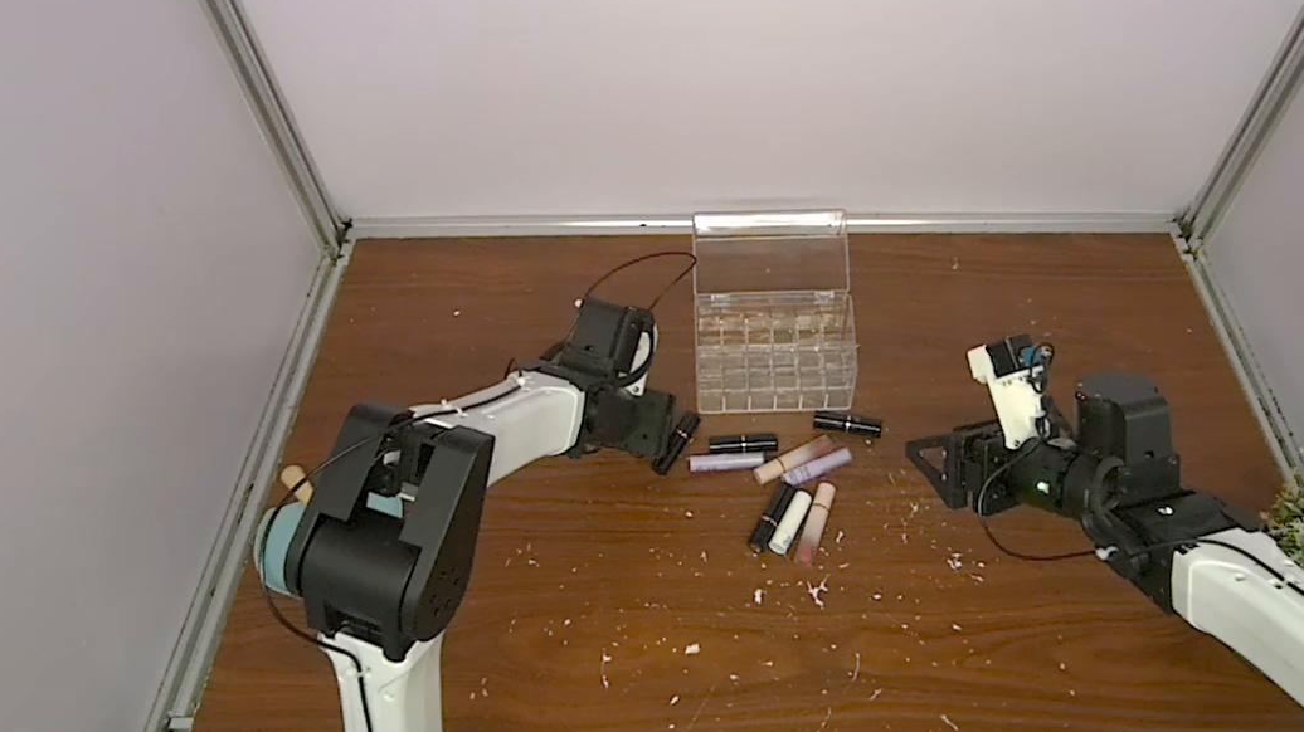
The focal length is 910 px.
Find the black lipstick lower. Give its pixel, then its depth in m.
(781, 493), 0.970 m
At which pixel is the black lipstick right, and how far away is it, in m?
(825, 418), 1.032 m
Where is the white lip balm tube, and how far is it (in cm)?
(794, 510), 95.4 cm
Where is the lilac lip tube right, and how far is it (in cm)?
(832, 460), 99.3 cm
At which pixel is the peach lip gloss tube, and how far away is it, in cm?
(769, 471), 98.2 cm
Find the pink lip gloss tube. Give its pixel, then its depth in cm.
(818, 518), 94.5 cm
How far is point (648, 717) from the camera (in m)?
0.837
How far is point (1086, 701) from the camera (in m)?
0.845
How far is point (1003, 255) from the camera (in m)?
1.221
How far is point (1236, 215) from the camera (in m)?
1.207
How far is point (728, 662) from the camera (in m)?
0.865
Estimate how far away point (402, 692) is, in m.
0.572
